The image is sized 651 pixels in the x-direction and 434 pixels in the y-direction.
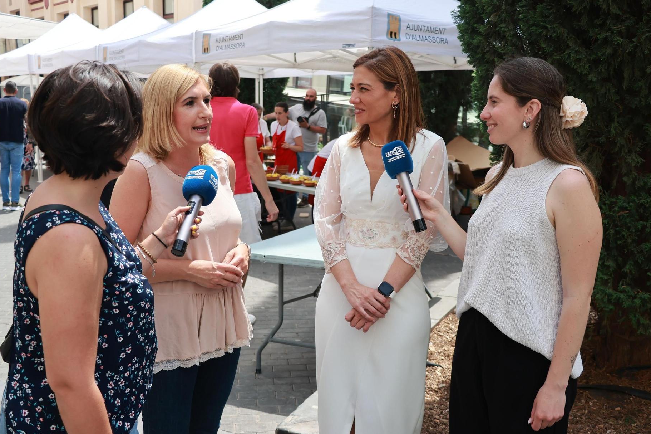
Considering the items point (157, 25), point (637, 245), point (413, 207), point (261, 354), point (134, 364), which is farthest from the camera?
point (157, 25)

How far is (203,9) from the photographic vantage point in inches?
393

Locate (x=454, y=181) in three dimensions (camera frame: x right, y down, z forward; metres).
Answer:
(2.02, -0.56, 9.75)

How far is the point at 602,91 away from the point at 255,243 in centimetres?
259

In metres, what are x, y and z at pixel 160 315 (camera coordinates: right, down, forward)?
(-0.63, 0.38, 2.40)

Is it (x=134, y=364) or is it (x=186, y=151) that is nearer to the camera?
(x=134, y=364)

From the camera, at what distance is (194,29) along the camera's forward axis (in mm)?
8958

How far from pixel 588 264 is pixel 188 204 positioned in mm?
1367

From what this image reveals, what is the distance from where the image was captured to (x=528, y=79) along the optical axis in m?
2.13

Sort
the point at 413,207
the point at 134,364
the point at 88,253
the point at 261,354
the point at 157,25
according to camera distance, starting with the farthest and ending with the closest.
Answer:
the point at 157,25
the point at 261,354
the point at 413,207
the point at 134,364
the point at 88,253

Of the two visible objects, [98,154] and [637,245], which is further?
[637,245]

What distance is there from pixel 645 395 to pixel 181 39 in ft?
23.8

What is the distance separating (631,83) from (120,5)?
29742 mm

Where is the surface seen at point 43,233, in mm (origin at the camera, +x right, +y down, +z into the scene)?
(-620, 37, 1376)

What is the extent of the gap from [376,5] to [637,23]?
357cm

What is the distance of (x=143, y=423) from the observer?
7.88 ft

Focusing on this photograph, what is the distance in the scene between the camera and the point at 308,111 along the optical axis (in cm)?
1199

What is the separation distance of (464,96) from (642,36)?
9600mm

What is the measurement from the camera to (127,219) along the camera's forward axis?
235 centimetres

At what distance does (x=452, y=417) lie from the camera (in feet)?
7.96

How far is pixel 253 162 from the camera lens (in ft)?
19.1

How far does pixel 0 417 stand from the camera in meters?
1.62

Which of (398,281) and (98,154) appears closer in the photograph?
(98,154)
